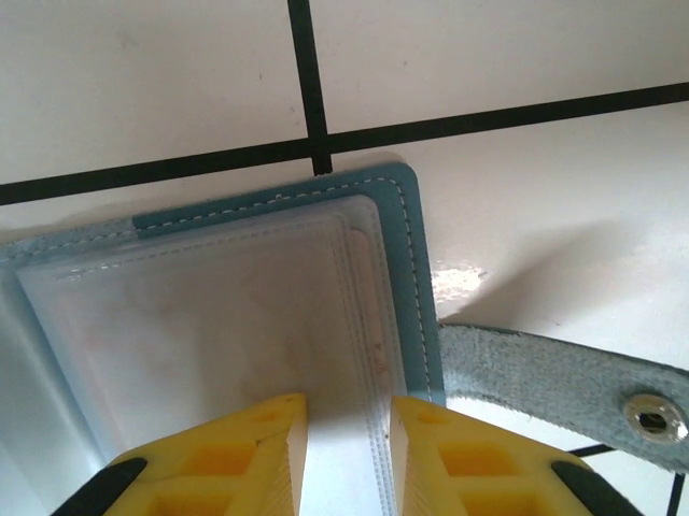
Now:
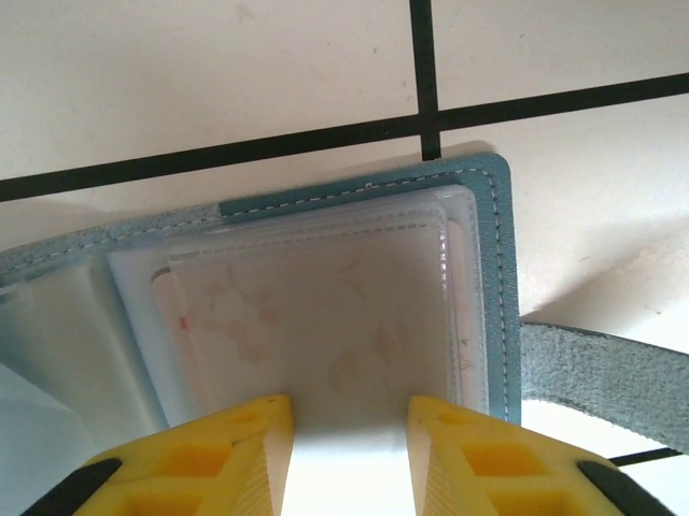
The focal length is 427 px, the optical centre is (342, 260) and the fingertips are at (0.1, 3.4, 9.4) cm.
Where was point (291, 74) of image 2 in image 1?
[177, 100]
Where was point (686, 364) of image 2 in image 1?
[587, 356]
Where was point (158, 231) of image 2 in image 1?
[74, 245]
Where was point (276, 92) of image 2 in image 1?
[164, 118]
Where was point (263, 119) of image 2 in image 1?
[152, 143]
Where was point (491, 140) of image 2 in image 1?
[396, 152]
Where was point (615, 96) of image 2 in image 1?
[506, 120]
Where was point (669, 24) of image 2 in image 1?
[547, 55]
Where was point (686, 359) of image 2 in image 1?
[587, 351]
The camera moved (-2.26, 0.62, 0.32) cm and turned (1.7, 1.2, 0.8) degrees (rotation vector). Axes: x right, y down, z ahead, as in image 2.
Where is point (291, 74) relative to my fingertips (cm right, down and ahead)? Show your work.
Same point in image 1: (177, 100)
Lens distortion: small
Corrected for the turn = (177, 100) rotated by (-1.7, -1.2, -0.8) degrees = (166, 115)
Parallax in x = 166 - 291 = -125 px
Pixels from centre = 166 - 342 = -176 px
Depth = (focal length · move right - pixels from centre · move ahead) / parallax = (427 · (-2.26) - (-176) · 0.32) / (-125) = (-965.02 - (-56.32)) / (-125) = -908.7 / (-125) = 7.3 cm
Right of the camera = (x - centre x) · depth / focal length = (291 - 342) · 7.3 / 427 = -0.9 cm
Down from the camera = (y - centre y) · depth / focal length = (74 - 260) · 7.3 / 427 = -3.2 cm
From the fingertips = (right, down, depth) - fingertips = (-0.9, -3.2, 7.3) - (0.1, 3.4, 9.4) = (-1.0, -6.6, -2.1) cm
Between the fingers? no
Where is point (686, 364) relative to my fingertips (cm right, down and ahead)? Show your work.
Same point in image 1: (587, 356)
Lens distortion: small
Corrected for the turn = (587, 356) rotated by (-1.7, -1.2, -0.8) degrees = (578, 365)
Parallax in x = 578 - 686 = -108 px
Pixels from centre = 578 - 342 = 236 px
Depth = (focal length · move right - pixels from centre · move ahead) / parallax = (427 · (-2.26) - 236 · 0.32) / (-108) = (-965.02 - 75.52) / (-108) = -1040.54 / (-108) = 9.6 cm
Right of the camera ≈ 7.9 cm
Down from the camera ≈ 2.4 cm
From the fingertips = (right, down, depth) - fingertips = (7.9, 2.4, 9.6) - (0.1, 3.4, 9.4) = (7.8, -1.0, 0.2) cm
Between the fingers? no
